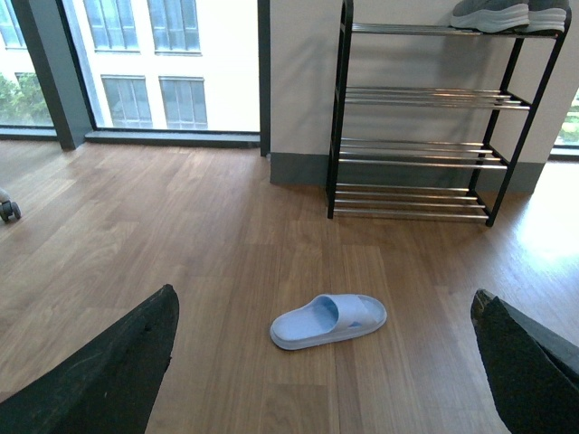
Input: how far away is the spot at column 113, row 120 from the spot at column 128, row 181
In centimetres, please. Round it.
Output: 76
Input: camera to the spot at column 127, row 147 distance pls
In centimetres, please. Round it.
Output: 163
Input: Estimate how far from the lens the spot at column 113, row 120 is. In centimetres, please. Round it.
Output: 189
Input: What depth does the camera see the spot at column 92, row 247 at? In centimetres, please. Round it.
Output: 97
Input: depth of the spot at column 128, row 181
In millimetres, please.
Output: 1321
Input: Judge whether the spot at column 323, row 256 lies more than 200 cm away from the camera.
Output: No
